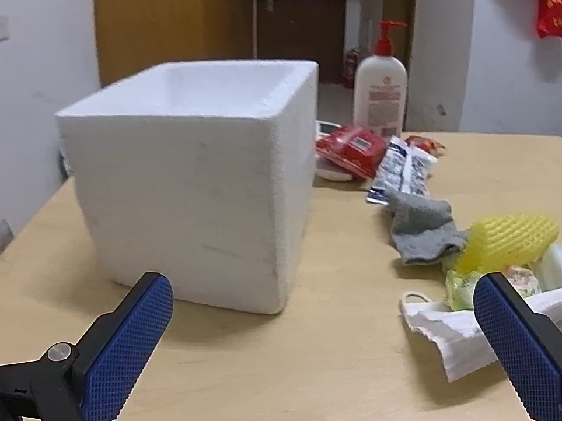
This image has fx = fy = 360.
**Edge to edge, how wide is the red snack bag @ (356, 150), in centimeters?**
~7.4 cm

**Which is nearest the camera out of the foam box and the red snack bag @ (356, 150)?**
The foam box

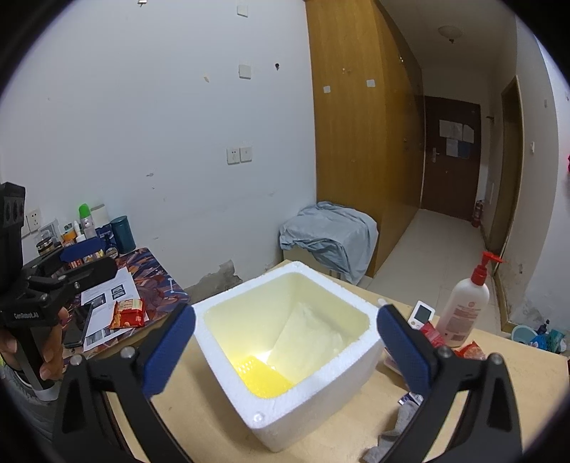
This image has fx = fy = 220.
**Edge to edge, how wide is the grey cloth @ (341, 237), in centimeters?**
~64.2 cm

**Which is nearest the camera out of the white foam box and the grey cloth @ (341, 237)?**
The white foam box

